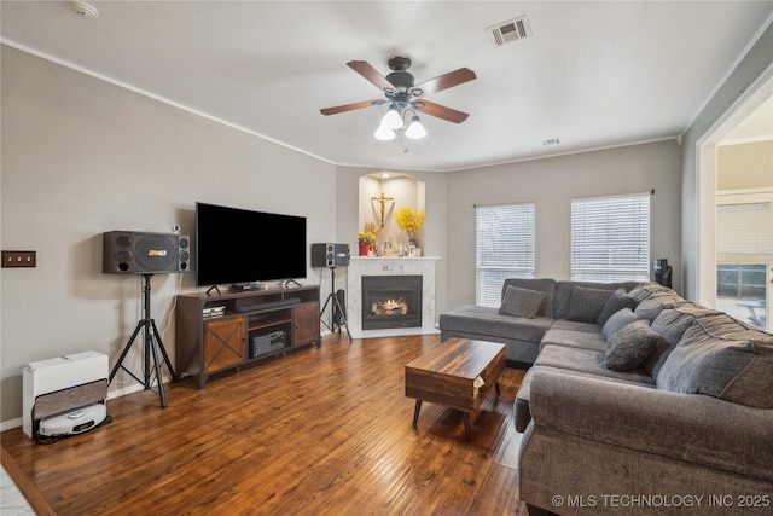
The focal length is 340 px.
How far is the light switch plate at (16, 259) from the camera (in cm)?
239.3
